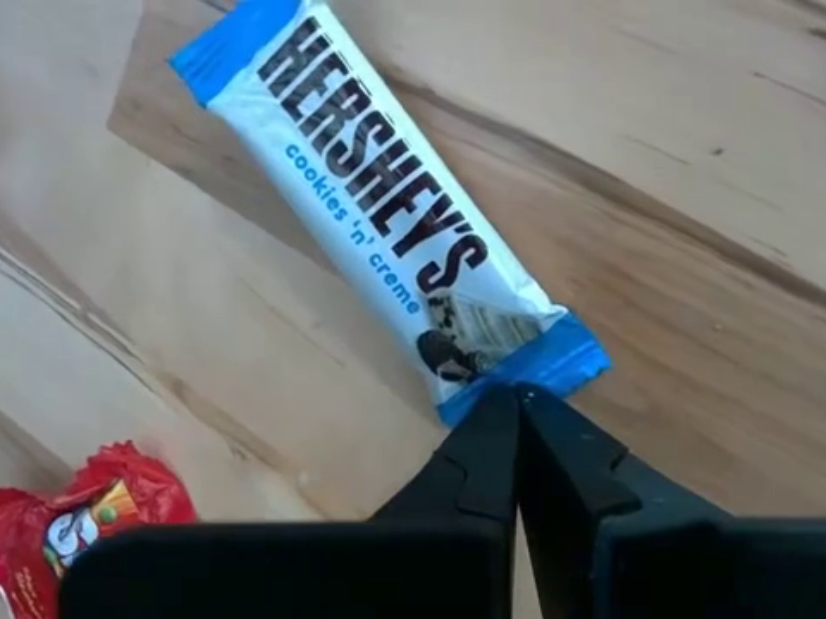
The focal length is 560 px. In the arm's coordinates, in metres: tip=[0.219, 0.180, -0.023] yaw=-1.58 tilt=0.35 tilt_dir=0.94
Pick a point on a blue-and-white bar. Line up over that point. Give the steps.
Blue-and-white bar: at (372, 205)
Going straight down, the gripper lands at: (523, 404)
Gap right in the picture ≈ -0.023 m
Gap up in the picture ≈ 0.038 m
Picture right, in the arm's axes = (cos(yaw), sin(yaw)) = (cos(-1.58), sin(-1.58)) = (-0.009, -1.000)
Picture up, in the arm's axes = (-sin(yaw), cos(yaw)) = (1.000, -0.009)
Move = gap right × picture right + gap up × picture up = -0.023 × (-0.009, -1.000) + 0.038 × (1.000, -0.009) = (0.038, 0.023) m
New position = tip + move = (0.219, 0.180) + (0.038, 0.023) = (0.257, 0.203) m
Distance to move = √(0.038² + 0.023²) = 0.044 m
Already lined up (within 0.02 m)? 0.044 ≥ 0.02, so no
